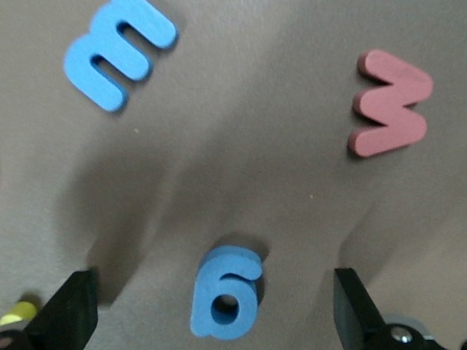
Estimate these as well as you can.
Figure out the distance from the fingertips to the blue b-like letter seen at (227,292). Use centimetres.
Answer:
1.9 cm.
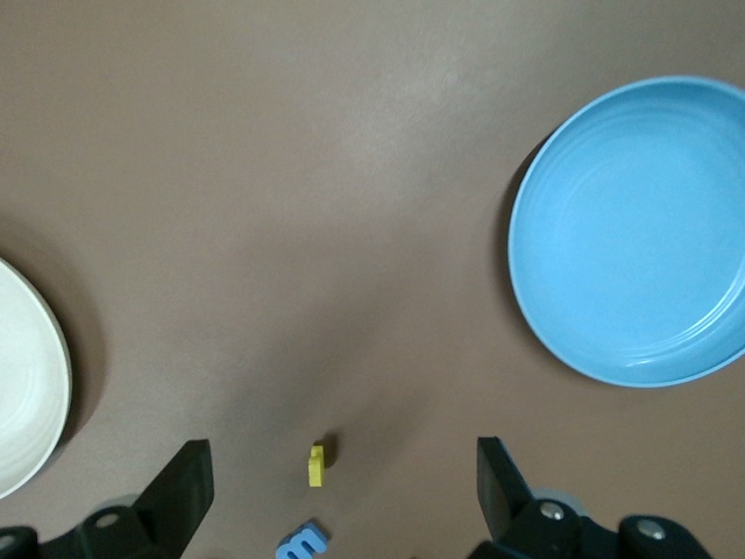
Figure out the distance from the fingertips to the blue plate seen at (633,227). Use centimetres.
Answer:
25.5 cm.
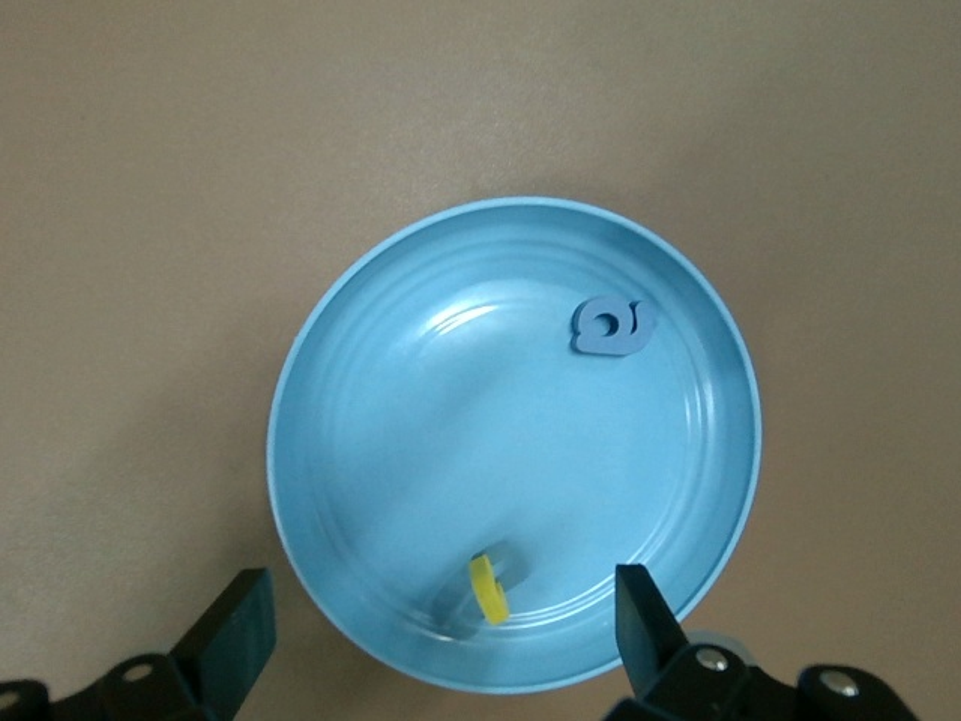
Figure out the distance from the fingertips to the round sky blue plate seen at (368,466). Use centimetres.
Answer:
8.5 cm.
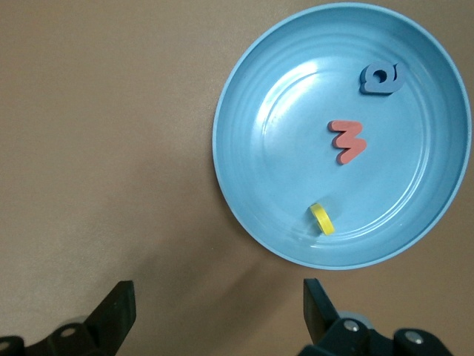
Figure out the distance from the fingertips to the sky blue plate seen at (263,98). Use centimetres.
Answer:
14.2 cm.
